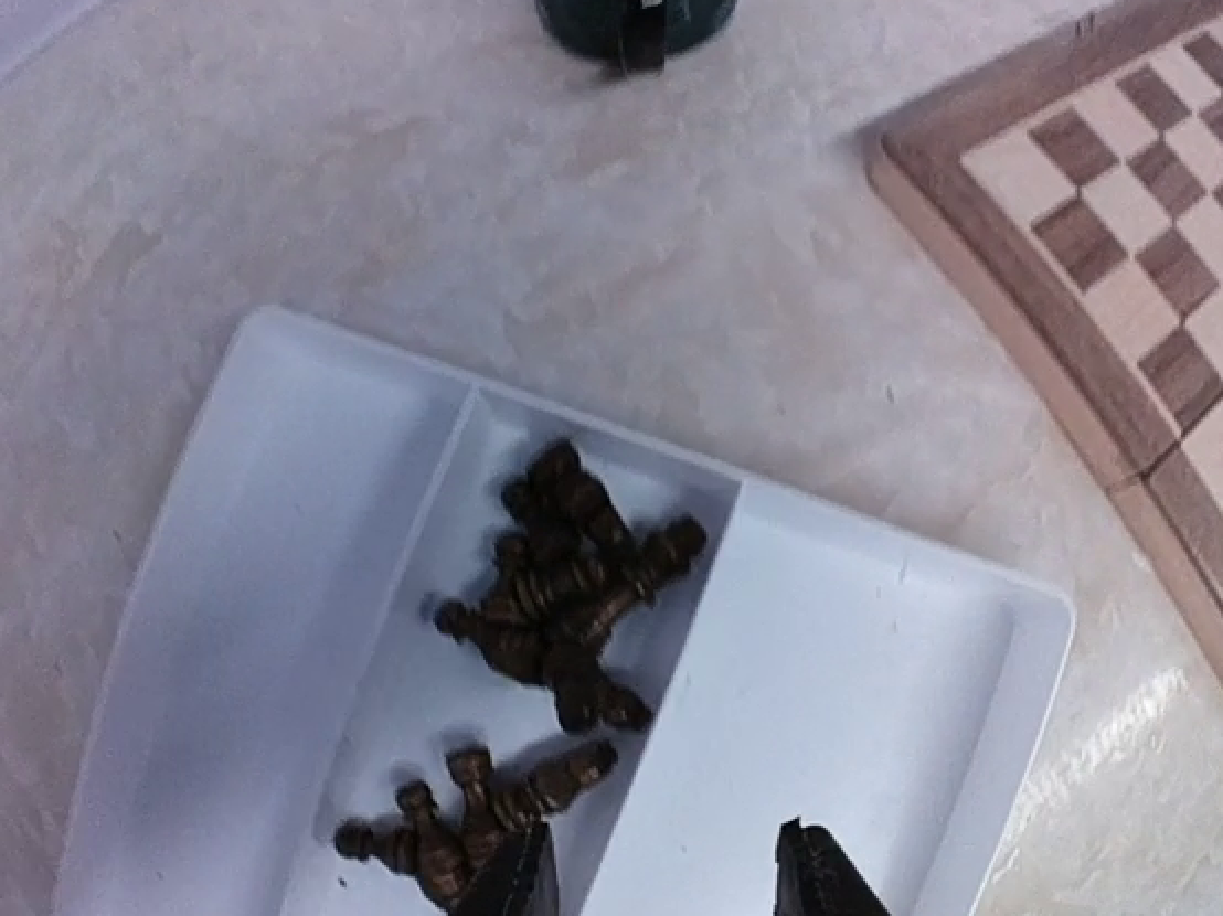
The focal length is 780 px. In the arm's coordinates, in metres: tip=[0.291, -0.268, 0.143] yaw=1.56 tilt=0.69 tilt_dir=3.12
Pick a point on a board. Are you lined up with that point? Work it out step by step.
Board: at (1135, 188)
Going straight down, the gripper lands at: (659, 750)
Offset right in the picture: about 0.181 m
Offset up in the picture: about 0.184 m
Picture right, in the arm's axes = (cos(yaw), sin(yaw)) = (cos(1.56), sin(1.56)) = (0.011, 1.000)
Picture up, in the arm's axes = (-sin(yaw), cos(yaw)) = (-1.000, 0.011)
Move = offset right * picture right + offset up * picture up = 0.181 * (0.011, 1.000) + 0.184 * (-1.000, 0.011) = (-0.182, 0.183) m
Target = tip + move = (0.291, -0.268) + (-0.182, 0.183) = (0.109, -0.085) m
Length of the move = sqrt((-0.182)^2 + 0.183^2) = 0.258 m
Lined up (within 0.02 m)? 0.258 >= 0.02, so no
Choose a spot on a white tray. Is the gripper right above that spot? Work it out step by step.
White tray: at (846, 674)
Going straight down, the gripper lands at: (659, 750)
Offset right in the picture: about 0.058 m
Offset up in the picture: about 0.021 m
Picture right, in the arm's axes = (cos(yaw), sin(yaw)) = (cos(1.56), sin(1.56)) = (0.011, 1.000)
Picture up, in the arm's axes = (-sin(yaw), cos(yaw)) = (-1.000, 0.011)
Move = offset right * picture right + offset up * picture up = 0.058 * (0.011, 1.000) + 0.021 * (-1.000, 0.011) = (-0.020, 0.058) m
Target = tip + move = (0.291, -0.268) + (-0.020, 0.058) = (0.271, -0.210) m
Length of the move = sqrt((-0.020)^2 + 0.058^2) = 0.061 m
Lined up (within 0.02 m)? 0.061 >= 0.02, so no
